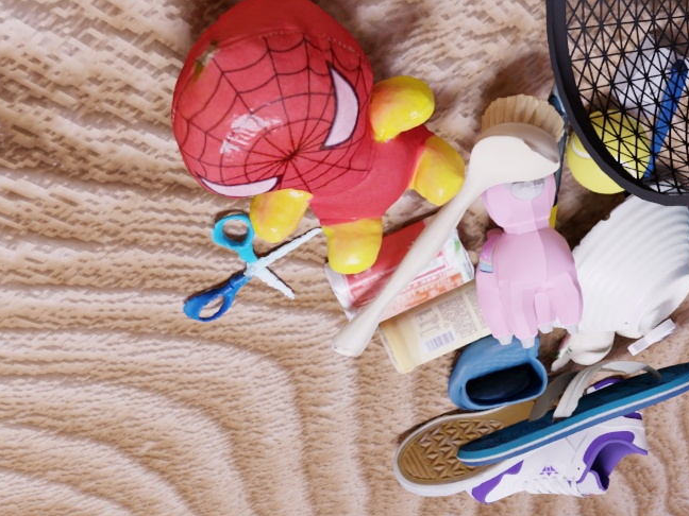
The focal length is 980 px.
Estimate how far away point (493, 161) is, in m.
0.71
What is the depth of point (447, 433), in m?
1.07
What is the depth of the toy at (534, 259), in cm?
79.6
